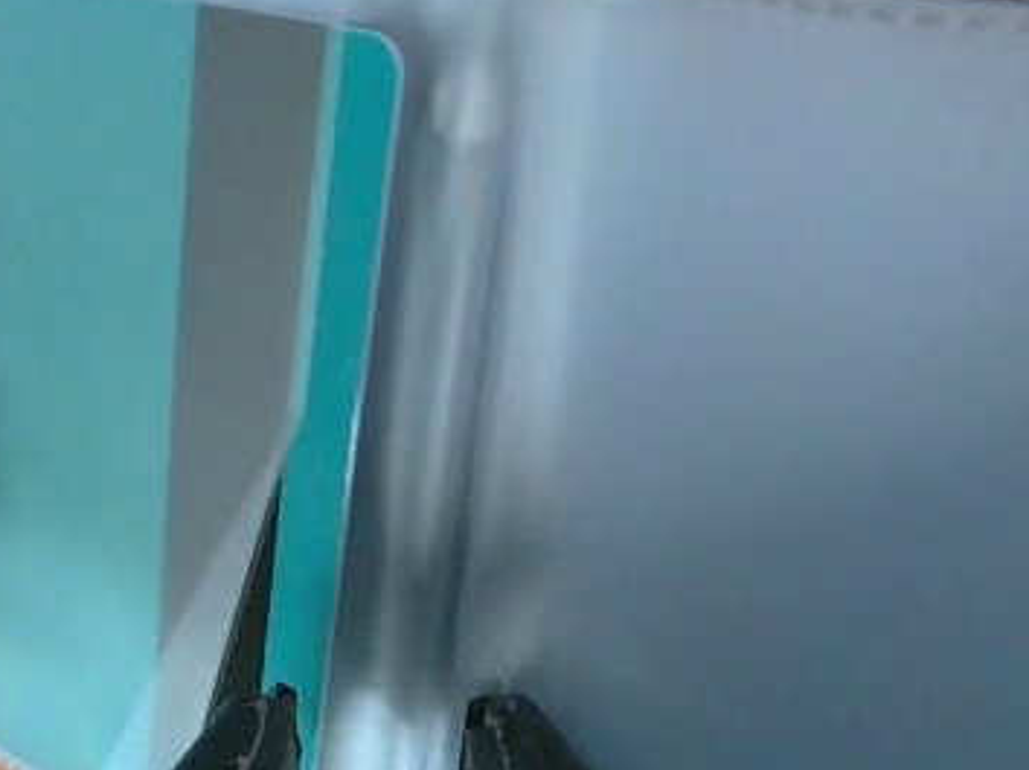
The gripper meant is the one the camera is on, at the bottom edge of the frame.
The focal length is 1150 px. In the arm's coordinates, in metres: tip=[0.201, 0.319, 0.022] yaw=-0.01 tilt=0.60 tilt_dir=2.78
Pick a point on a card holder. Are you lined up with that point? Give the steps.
Card holder: pixel (829, 358)
Spot straight below the gripper: (404, 731)
Gap right in the picture ≈ 0.032 m
Gap up in the picture ≈ 0.038 m
Picture right, in the arm's axes = (cos(yaw), sin(yaw)) = (cos(-0.01), sin(-0.01)) = (1.000, -0.010)
Picture up, in the arm's axes = (-sin(yaw), cos(yaw)) = (0.010, 1.000)
Move = gap right * picture right + gap up * picture up = 0.032 * (1.000, -0.010) + 0.038 * (0.010, 1.000) = (0.032, 0.038) m
Goal = tip + move = (0.201, 0.319) + (0.032, 0.038) = (0.233, 0.357) m
Length of the move = sqrt(0.032^2 + 0.038^2) = 0.050 m
Lined up (within 0.02 m)? 0.050 >= 0.02, so no
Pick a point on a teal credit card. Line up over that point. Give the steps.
Teal credit card: pixel (152, 169)
Spot straight below the gripper: (404, 731)
Gap right in the picture ≈ -0.023 m
Gap up in the picture ≈ 0.047 m
Picture right, in the arm's axes = (cos(yaw), sin(yaw)) = (cos(-0.01), sin(-0.01)) = (1.000, -0.010)
Picture up, in the arm's axes = (-sin(yaw), cos(yaw)) = (0.010, 1.000)
Move = gap right * picture right + gap up * picture up = -0.023 * (1.000, -0.010) + 0.047 * (0.010, 1.000) = (-0.023, 0.047) m
Goal = tip + move = (0.201, 0.319) + (-0.023, 0.047) = (0.178, 0.366) m
Length of the move = sqrt((-0.023)^2 + 0.047^2) = 0.052 m
Lined up before moving (within 0.02 m)? 0.052 >= 0.02, so no
